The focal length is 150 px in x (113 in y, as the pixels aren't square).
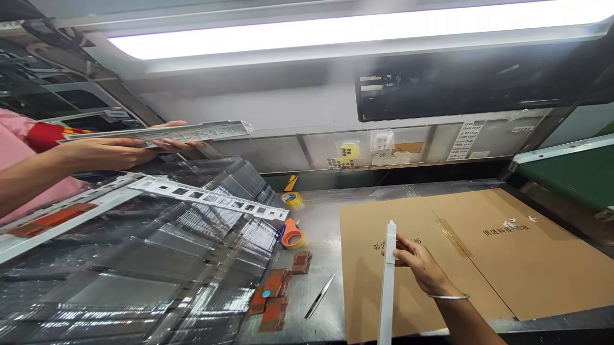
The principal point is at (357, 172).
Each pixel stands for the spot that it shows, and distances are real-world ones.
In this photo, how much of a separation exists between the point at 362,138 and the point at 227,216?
23.14 inches

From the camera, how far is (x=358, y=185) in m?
1.61

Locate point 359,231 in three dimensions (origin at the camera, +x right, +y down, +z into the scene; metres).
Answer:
(0.010, 0.349, 0.673)

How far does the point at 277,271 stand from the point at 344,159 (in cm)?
61.5

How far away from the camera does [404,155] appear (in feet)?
2.46

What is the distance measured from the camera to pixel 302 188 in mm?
1965

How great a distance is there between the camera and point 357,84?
528 mm

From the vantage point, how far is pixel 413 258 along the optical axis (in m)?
0.25

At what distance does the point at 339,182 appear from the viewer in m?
1.83

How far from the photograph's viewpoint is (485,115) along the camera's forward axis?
620 millimetres

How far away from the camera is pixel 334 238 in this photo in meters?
0.66

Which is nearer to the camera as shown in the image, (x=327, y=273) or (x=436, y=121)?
(x=327, y=273)

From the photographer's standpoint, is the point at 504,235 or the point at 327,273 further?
the point at 504,235

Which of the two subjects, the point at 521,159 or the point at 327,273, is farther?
the point at 521,159

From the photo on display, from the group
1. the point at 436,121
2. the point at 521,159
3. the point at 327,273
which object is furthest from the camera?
the point at 521,159

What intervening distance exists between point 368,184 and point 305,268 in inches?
43.19

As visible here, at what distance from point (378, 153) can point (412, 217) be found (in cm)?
43.3

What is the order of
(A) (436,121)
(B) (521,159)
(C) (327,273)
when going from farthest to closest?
(B) (521,159) > (A) (436,121) > (C) (327,273)

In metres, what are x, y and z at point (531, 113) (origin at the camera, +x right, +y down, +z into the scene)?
(0.699, -0.312, 0.612)

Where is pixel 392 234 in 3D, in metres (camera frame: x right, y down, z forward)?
(0.073, 0.166, 0.307)

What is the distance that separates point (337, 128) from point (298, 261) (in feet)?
2.25

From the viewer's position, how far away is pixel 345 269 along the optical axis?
21.48 inches

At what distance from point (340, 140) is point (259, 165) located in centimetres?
45.3
